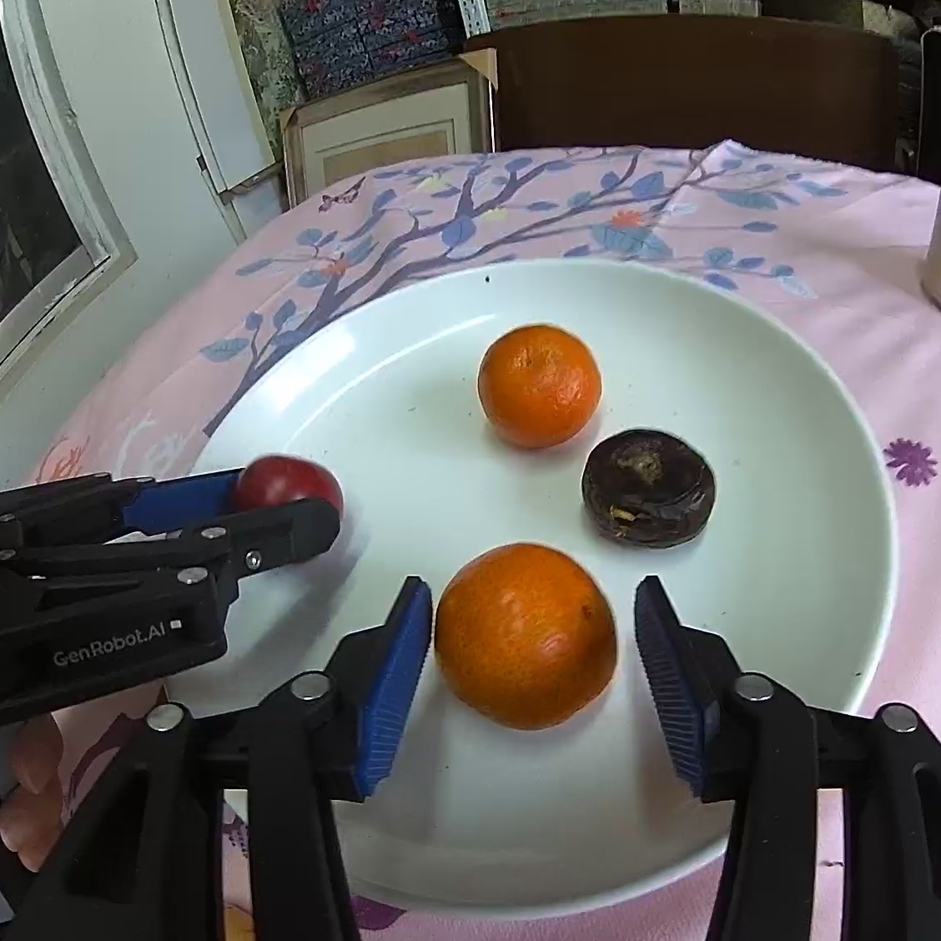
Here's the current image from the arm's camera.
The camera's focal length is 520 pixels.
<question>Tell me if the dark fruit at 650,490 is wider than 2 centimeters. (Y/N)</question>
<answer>Y</answer>
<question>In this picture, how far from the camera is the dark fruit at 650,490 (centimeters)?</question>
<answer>15</answer>
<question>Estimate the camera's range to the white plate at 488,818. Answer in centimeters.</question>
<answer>11</answer>
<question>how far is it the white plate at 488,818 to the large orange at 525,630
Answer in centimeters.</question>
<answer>6</answer>
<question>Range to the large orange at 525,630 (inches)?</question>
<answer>4</answer>
